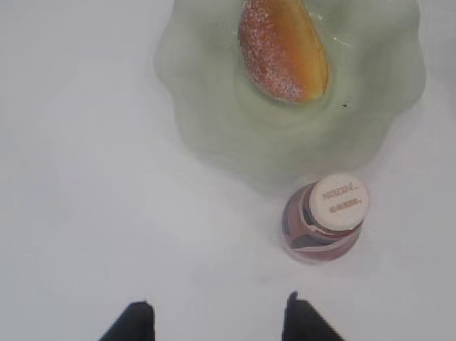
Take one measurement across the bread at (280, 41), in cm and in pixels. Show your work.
Real size ≈ 6.1 cm
Edges: (243, 58), (313, 28)
Size in the image = √((313 - 243)² + (58 - 28)²) = 76 px
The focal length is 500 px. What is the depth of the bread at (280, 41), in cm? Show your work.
Depth = focal length × real size / size in the image = 500 × 6.1 / 76 = 40.1 cm
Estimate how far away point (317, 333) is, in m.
0.101
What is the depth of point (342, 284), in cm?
42.6
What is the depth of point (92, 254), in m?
0.454
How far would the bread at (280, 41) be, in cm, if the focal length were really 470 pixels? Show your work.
Depth = focal length × real size / size in the image = 470 × 6.1 / 76 = 37.7 cm
